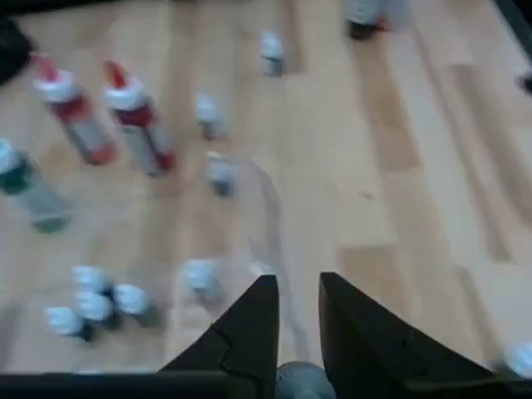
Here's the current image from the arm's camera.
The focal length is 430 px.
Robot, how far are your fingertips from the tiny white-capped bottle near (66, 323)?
around 25.7 centimeters
